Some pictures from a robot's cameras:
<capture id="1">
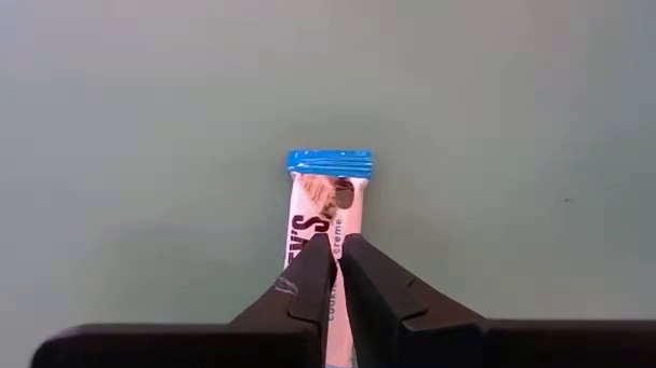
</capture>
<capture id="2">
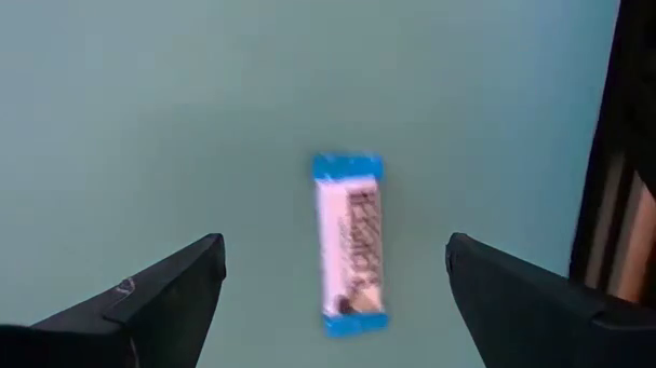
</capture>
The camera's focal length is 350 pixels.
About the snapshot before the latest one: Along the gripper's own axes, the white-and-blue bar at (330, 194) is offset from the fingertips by 0 inches to the left, 0 inches up and 1 inch forward.
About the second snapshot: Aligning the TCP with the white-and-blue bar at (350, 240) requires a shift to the right.
